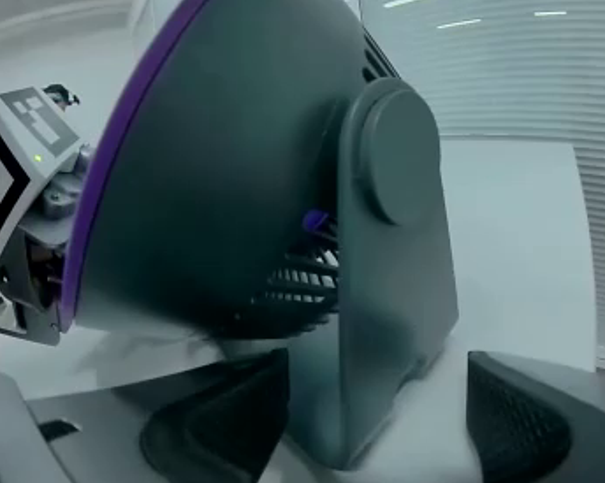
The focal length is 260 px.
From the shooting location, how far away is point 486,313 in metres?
0.134

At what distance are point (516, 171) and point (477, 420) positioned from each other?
425mm

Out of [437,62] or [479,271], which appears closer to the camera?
[479,271]

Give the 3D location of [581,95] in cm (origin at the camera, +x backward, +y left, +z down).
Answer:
(-34.9, -63.1, -34.5)

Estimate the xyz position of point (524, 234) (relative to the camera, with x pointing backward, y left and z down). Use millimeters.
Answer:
(-186, -198, -4)

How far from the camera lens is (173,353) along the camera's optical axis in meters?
0.184

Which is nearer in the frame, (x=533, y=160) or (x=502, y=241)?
(x=502, y=241)

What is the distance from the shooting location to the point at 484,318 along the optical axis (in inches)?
5.16

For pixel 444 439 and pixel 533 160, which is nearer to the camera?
pixel 444 439

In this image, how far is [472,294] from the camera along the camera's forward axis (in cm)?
15.2

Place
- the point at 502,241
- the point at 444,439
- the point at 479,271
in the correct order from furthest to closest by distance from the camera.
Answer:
the point at 502,241, the point at 479,271, the point at 444,439

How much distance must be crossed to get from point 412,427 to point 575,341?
100mm

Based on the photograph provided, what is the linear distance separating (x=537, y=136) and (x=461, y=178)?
406 millimetres

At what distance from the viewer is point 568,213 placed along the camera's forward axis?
18.9 cm

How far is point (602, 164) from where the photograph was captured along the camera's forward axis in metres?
0.372

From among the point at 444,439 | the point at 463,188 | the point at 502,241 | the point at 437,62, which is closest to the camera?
the point at 444,439

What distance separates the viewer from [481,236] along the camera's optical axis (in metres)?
0.207

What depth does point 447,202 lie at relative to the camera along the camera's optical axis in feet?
0.947

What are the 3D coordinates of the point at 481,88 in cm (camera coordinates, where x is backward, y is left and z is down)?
(-53.4, -45.7, -41.3)

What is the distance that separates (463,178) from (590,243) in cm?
23.5

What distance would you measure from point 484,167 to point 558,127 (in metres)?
0.345

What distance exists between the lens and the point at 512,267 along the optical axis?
0.158 metres

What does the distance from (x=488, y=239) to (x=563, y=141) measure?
0.584 m
